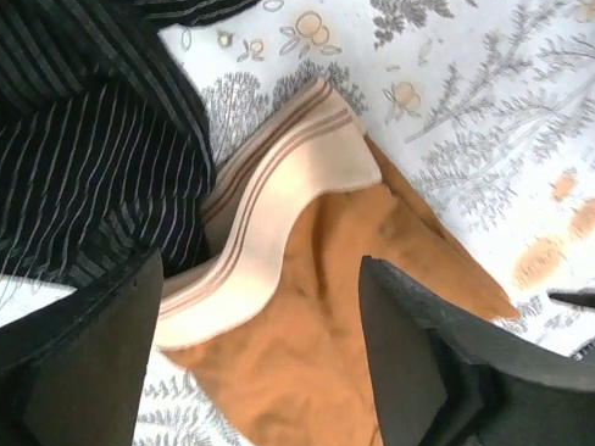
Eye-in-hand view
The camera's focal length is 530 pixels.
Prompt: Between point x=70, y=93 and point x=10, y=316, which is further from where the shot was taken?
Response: Point x=10, y=316

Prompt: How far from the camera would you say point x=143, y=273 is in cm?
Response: Roughly 12.6 cm

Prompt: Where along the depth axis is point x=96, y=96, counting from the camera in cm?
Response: Roughly 18.2 cm

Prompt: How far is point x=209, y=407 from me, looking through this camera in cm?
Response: Roughly 30.0 cm

